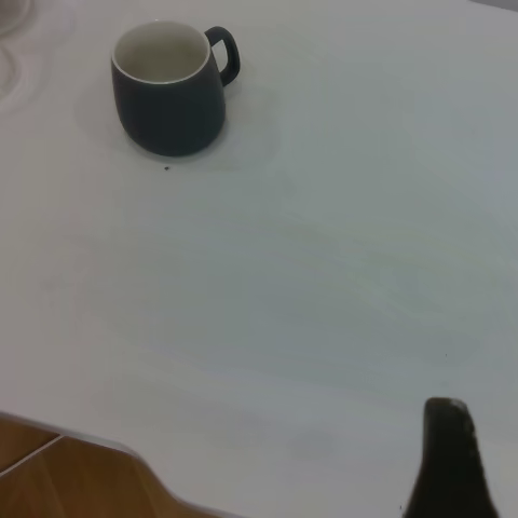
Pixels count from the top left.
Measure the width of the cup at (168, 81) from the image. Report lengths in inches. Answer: 3.6 inches
